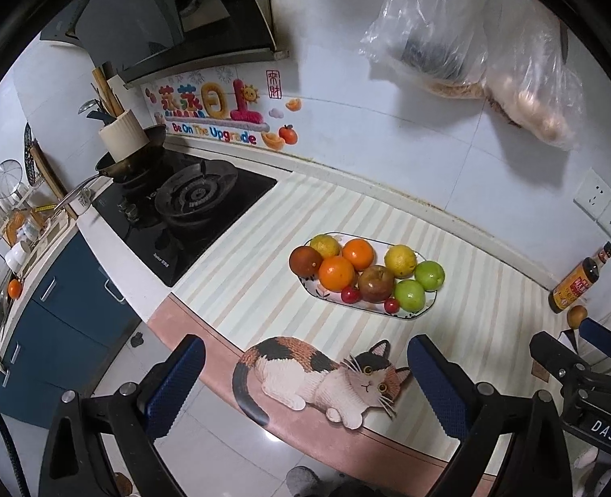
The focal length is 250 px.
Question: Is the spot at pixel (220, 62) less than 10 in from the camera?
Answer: No.

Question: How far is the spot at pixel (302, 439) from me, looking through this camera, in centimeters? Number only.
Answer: 29.8

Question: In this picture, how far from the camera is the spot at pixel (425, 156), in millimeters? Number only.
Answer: 458

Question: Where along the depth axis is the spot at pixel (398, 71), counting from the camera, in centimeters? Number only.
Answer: 32.4

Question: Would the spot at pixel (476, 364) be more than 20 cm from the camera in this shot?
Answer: Yes.

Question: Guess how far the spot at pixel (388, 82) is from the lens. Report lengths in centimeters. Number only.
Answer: 38.4

